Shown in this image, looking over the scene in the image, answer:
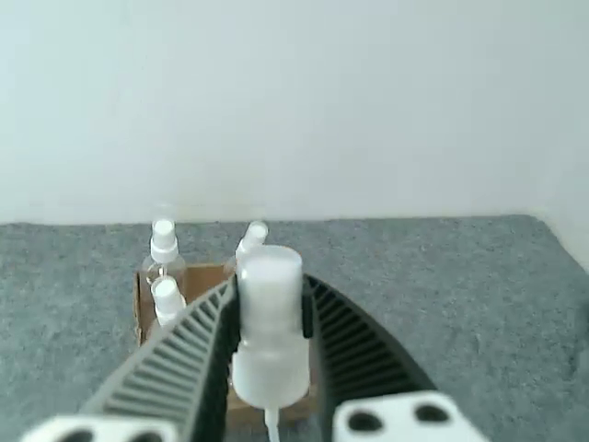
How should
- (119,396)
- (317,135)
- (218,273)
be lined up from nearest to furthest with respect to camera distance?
(119,396)
(218,273)
(317,135)

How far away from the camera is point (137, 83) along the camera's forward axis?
452 millimetres

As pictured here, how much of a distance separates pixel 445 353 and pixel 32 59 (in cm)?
51.7

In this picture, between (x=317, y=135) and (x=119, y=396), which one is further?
(x=317, y=135)

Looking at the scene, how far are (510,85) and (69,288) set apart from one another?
59.0 centimetres

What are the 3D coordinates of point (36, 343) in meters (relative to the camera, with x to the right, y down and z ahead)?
(-0.231, 0.108, 0.375)

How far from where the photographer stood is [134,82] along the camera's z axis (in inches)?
17.74

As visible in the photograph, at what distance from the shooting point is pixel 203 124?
50.4 centimetres

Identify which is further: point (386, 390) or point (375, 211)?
point (375, 211)

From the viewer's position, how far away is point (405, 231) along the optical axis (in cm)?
55.4

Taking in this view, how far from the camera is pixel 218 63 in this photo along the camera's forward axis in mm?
463

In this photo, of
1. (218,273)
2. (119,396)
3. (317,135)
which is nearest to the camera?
(119,396)

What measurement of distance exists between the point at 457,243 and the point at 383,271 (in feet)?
0.432

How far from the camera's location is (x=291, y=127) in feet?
1.754

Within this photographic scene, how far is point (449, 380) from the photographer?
1.359 ft

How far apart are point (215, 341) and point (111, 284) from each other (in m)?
0.393

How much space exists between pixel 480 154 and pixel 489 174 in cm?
4.8

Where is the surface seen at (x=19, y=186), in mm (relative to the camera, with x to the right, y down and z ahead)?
(-322, -44, 492)

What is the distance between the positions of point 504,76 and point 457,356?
36.4 cm

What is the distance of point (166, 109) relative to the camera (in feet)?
1.573

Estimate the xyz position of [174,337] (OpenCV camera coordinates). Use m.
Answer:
(-0.028, 0.027, 0.098)

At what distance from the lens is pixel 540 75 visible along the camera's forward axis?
1.818 feet
